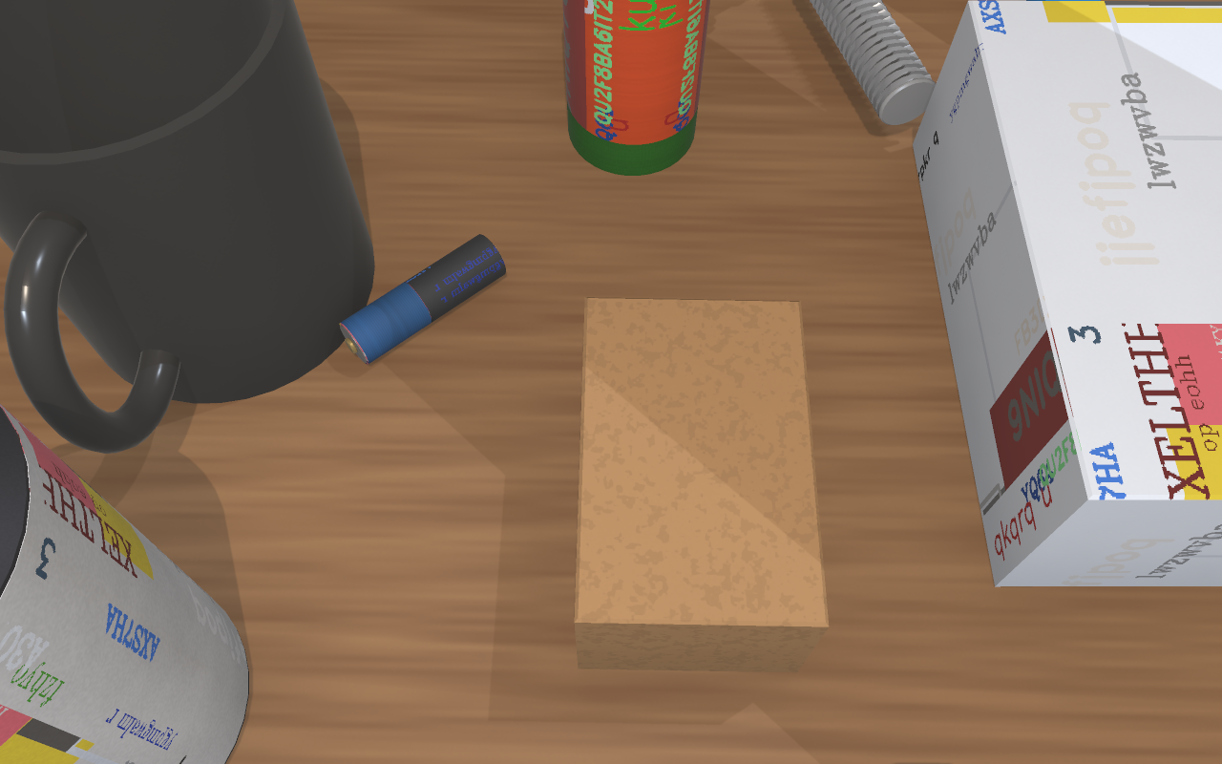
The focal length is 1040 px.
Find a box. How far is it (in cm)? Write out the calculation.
Position in the image: (697, 488)
Edges: (700, 670), (707, 299)
Apparent size = √((707 − 700)² + (670 − 299)²) = 371 px
Physical size ≈ 9.2 cm
Distance from the camera = focal length × physical size ÷ apparent size = 1040 × 9.2 ÷ 371 = 25.8 cm
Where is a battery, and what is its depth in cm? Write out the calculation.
Position in the image: (422, 299)
Edges: (348, 347), (496, 249)
Apparent size = √((496 − 348)² + (347 − 249)²) = 178 px
Physical size ≈ 5.2 cm
Distance from the camera = focal length × physical size ÷ apparent size = 1040 × 5.2 ÷ 178 = 30.4 cm
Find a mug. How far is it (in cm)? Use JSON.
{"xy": [173, 212], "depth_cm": 22.9}
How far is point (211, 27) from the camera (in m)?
0.284
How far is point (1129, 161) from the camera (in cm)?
26.5
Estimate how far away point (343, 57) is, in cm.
36.4
